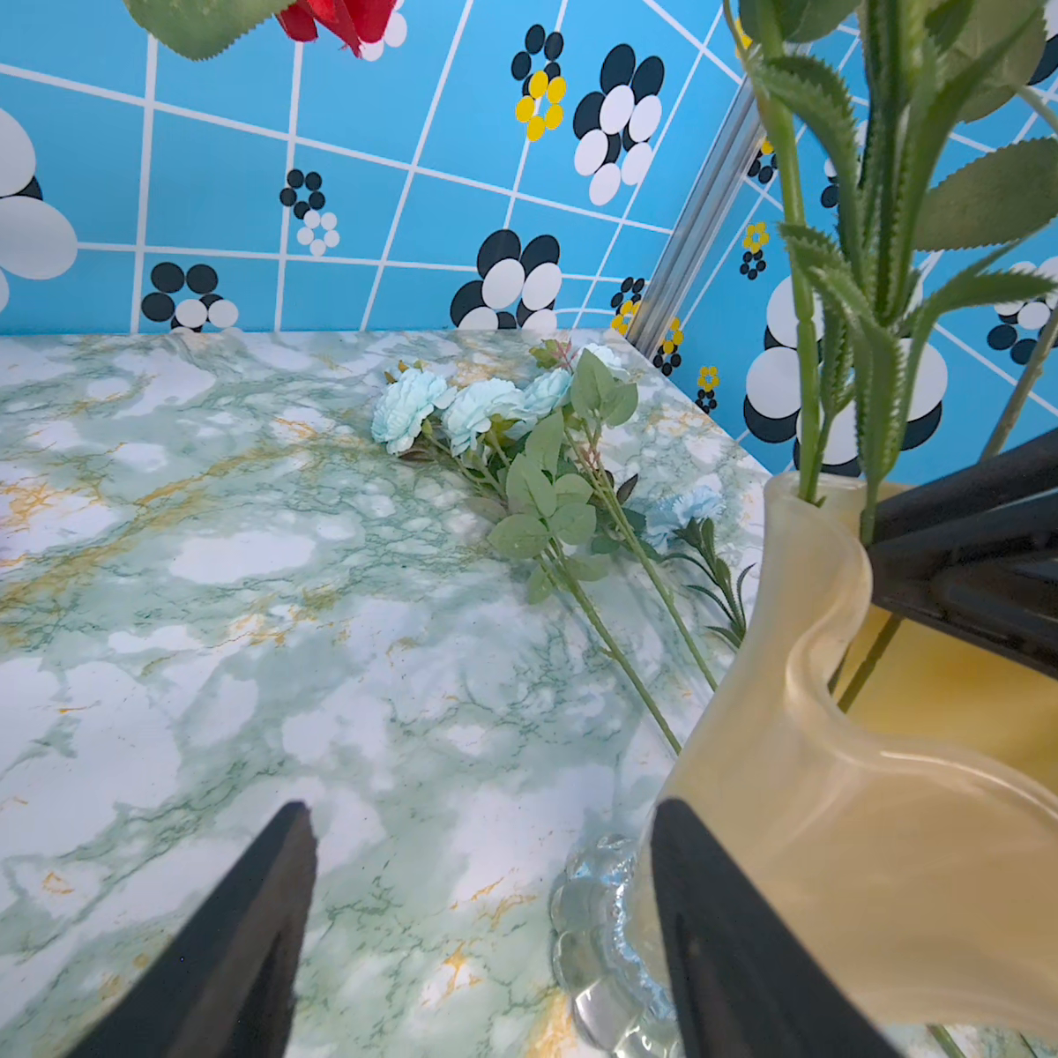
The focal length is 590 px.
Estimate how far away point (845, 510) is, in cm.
16.2
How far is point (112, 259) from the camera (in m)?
0.458
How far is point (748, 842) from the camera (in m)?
0.133
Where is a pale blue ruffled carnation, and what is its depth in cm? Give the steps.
Pixel: (418, 394)
Endpoints: (377, 441), (437, 375)
Size in the image = sqrt((437 - 377)^2 + (441 - 375)^2) = 89 px
Real size ≈ 7.0 cm
Depth = focal length * real size / size in the image = 590 * 7.0 / 89 = 46.4 cm
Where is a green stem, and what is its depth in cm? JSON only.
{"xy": [559, 560], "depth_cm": 42.7}
